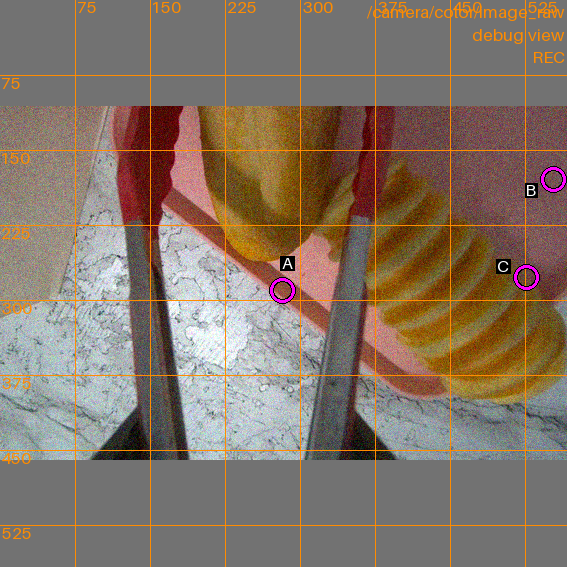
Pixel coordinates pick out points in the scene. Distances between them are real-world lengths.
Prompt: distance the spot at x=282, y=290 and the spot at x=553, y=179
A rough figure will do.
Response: About 16 cm

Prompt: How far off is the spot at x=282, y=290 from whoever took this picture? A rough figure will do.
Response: About 19 cm

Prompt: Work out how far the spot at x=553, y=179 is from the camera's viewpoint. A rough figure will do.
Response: About 18 cm

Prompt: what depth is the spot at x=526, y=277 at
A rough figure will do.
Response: About 19 cm

